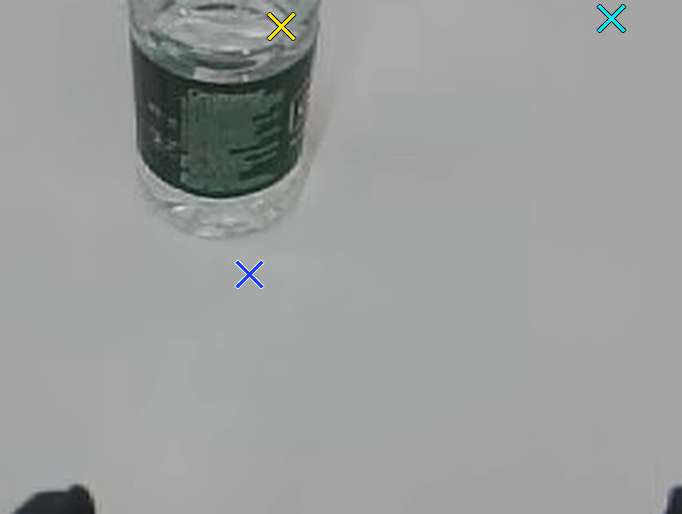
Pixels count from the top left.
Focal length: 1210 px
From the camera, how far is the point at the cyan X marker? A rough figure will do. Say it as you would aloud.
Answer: Twenty-one inches
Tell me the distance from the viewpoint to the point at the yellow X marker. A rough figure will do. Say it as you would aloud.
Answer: Fifteen inches
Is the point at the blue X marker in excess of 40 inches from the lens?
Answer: No
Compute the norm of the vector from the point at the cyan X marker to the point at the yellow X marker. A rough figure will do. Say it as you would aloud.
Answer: Eight inches
